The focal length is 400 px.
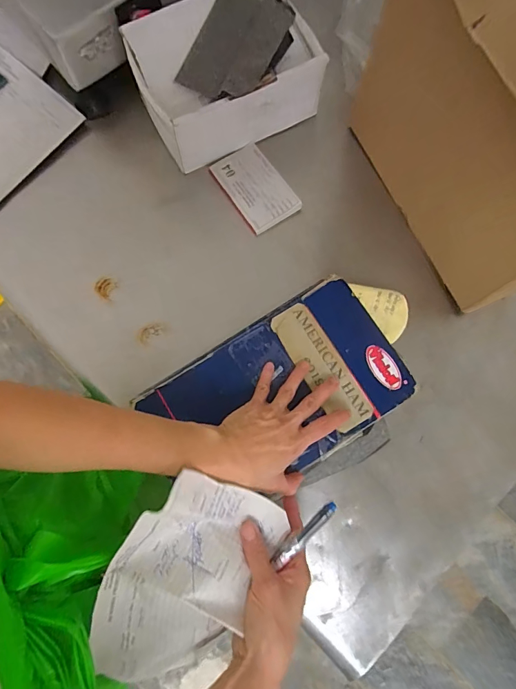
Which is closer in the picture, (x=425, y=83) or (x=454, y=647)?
(x=425, y=83)

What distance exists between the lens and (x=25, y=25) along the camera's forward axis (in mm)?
491

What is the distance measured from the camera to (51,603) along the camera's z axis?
0.999ft

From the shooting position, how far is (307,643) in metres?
1.079

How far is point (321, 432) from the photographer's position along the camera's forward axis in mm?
394

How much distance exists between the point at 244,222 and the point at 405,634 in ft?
3.807

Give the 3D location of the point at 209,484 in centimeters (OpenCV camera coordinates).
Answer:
(-4.1, 11.8, 33.4)

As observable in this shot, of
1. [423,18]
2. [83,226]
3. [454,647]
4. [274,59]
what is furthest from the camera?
[454,647]

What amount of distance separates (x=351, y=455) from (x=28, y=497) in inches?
12.36

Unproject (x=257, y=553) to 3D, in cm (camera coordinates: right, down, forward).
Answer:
(0.0, 18.4, 35.1)

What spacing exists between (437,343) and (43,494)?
44.5cm

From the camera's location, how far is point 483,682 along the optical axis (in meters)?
1.042

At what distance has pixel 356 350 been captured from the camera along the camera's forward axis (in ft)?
1.440

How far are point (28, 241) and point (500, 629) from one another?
4.623 ft

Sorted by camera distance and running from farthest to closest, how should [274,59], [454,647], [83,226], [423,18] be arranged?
[454,647], [83,226], [274,59], [423,18]

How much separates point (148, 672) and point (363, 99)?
640 mm

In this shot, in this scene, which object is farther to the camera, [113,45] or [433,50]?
[113,45]

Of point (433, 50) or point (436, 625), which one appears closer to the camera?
point (433, 50)

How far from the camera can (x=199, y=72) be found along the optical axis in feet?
1.502

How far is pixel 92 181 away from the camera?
0.527 m

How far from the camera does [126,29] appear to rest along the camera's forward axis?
45.3 centimetres

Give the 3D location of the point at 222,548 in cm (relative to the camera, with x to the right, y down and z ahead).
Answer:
(-3.1, 18.0, 35.3)

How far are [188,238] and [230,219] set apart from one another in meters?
0.058
